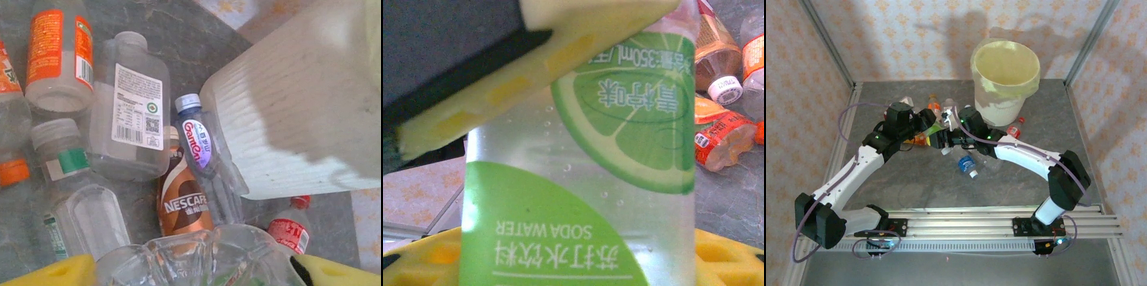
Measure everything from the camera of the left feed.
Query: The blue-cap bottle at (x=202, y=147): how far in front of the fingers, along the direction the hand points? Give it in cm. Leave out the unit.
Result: 27.7
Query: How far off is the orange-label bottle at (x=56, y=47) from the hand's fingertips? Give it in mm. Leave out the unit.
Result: 253
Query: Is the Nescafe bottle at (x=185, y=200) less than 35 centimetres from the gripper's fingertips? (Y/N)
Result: Y
